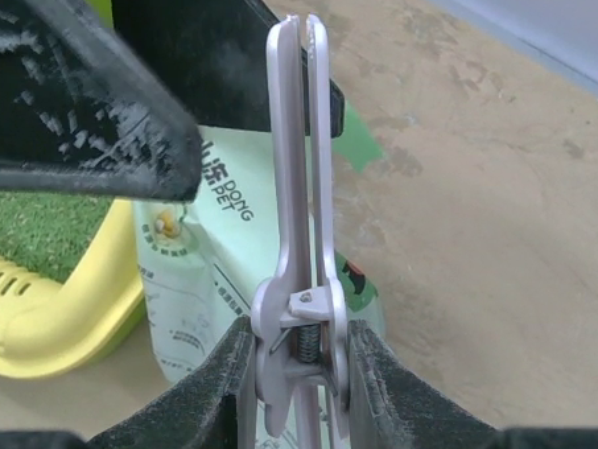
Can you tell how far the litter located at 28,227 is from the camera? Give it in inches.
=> about 19.9 inches
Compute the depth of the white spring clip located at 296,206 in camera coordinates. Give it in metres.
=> about 0.137 metres
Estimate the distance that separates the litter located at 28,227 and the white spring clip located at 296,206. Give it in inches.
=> about 17.3 inches
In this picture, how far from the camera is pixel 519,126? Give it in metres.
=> about 0.564 metres
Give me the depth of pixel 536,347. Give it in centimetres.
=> about 46.4 centimetres
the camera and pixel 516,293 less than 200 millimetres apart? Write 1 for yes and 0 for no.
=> 0
